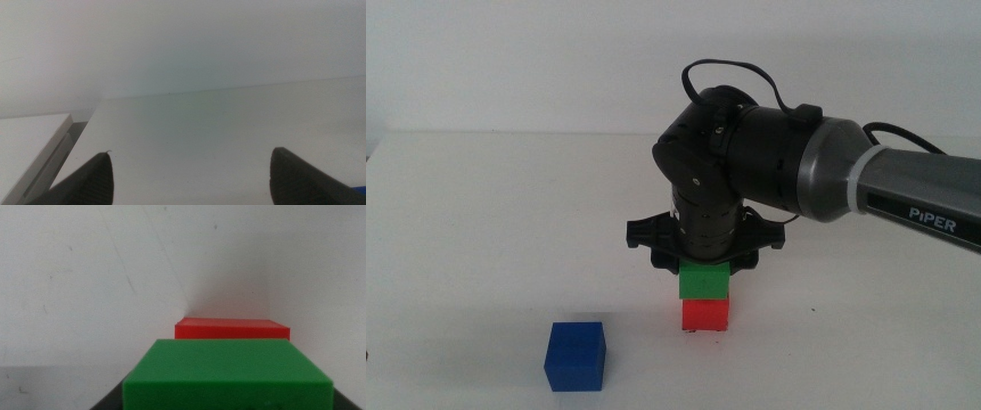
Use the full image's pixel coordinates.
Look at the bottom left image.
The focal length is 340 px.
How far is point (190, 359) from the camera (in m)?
0.111
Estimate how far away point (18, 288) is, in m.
0.195
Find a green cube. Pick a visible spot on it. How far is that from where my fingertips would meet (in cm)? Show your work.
Where the fingertips would meet: pixel (221, 400), depth ≈ 11.9 cm
Green cube: pixel (229, 394), depth ≈ 9.0 cm
Forward = object depth − fingertip depth = 9.0 − 11.9 = -2.9 cm
Right of the fingertips ≈ 0.0 cm
Down from the fingertips ≈ -0.9 cm
Straight-line distance = √(forward² + right² + down²) = √((-2.9)² + 0.0² + (-0.9)²) = 3.0 cm
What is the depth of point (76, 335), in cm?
19.7
